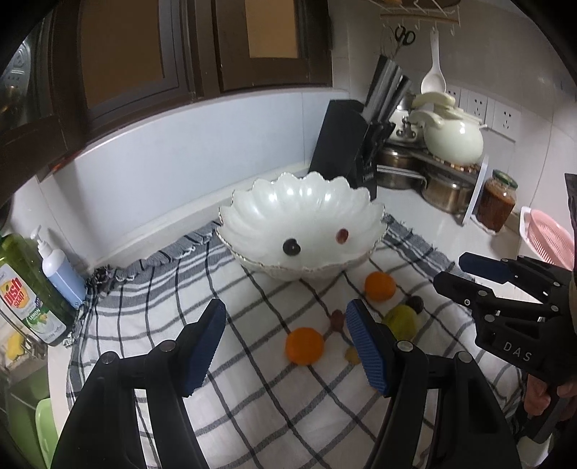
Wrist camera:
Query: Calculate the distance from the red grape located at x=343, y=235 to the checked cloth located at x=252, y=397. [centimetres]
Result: Approx. 29.0 centimetres.
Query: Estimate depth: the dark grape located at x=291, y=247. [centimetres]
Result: Approx. 35.4 centimetres.
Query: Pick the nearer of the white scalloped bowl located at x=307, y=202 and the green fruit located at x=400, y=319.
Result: The green fruit.
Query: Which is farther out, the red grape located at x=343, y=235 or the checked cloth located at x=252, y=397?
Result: The red grape.
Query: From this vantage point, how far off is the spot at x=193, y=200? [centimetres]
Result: Approx. 43.0 centimetres.
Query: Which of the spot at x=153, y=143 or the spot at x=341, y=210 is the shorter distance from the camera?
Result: The spot at x=153, y=143.
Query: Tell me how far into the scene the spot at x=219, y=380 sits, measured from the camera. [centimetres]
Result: Approx. 22.3 centimetres.
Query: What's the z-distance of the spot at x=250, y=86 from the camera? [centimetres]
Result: Approx. 41.5 centimetres.
